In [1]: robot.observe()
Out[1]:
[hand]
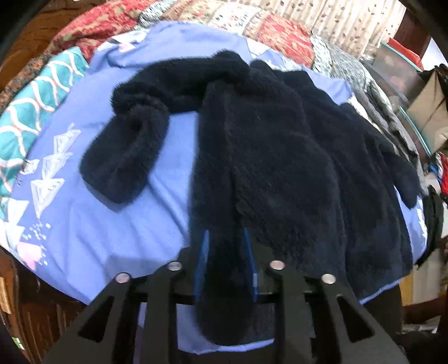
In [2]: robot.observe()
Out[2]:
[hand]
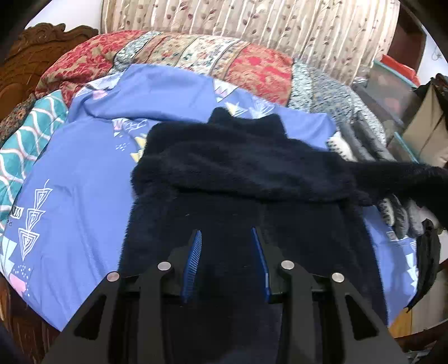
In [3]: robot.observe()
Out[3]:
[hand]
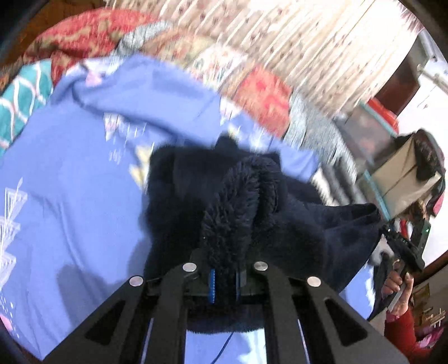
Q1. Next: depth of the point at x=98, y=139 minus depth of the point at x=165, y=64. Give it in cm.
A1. -10

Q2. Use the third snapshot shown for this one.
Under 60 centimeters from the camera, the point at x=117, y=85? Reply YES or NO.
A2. YES

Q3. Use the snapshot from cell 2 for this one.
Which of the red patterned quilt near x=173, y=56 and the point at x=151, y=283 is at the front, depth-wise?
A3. point at x=151, y=283

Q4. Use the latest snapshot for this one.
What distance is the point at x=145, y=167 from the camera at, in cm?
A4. 32

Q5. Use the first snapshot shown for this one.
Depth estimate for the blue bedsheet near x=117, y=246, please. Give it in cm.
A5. 17

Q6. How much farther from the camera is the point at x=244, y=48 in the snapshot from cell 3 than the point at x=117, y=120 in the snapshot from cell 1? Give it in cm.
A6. 65

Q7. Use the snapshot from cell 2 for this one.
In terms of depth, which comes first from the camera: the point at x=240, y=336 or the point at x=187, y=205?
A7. point at x=240, y=336

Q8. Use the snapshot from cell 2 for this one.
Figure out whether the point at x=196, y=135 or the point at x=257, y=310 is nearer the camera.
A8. point at x=257, y=310

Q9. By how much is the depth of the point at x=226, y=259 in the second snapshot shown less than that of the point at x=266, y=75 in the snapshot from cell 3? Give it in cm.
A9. 39

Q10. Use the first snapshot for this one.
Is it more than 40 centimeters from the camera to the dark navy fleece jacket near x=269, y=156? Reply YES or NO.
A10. NO

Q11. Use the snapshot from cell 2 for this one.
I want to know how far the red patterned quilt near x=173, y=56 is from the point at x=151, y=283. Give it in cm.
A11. 67

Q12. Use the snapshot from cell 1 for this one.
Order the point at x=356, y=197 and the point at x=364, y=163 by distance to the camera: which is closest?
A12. point at x=356, y=197

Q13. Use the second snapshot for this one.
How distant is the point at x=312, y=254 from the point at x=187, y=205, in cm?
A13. 22

